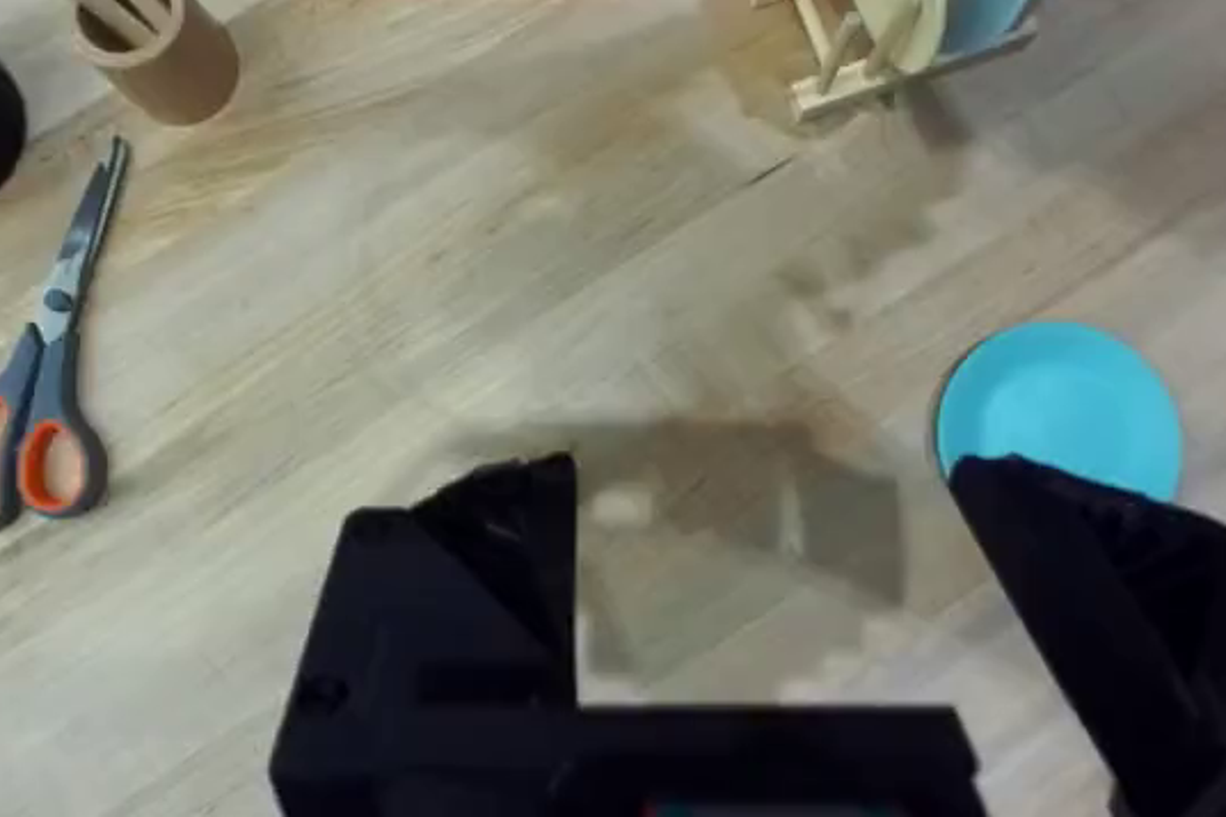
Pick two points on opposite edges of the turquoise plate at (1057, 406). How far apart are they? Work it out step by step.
Real size ≈ 11.4 cm
Edge pixels: (938, 394), (1179, 417)
Size in pixels = sqrt((1179 - 938)^2 + (417 - 394)^2) = 242 px
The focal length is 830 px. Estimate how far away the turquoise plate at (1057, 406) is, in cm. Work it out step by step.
Distance from the camera = focal length * real size / size in pixels = 830 * 11.4 / 242 = 39.1 cm
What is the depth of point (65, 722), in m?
0.404
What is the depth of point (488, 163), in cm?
43.4
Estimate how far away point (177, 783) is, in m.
0.399
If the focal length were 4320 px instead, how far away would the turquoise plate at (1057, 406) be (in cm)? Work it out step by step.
Distance from the camera = focal length * real size / size in pixels = 4320 * 11.4 / 242 = 203.5 cm
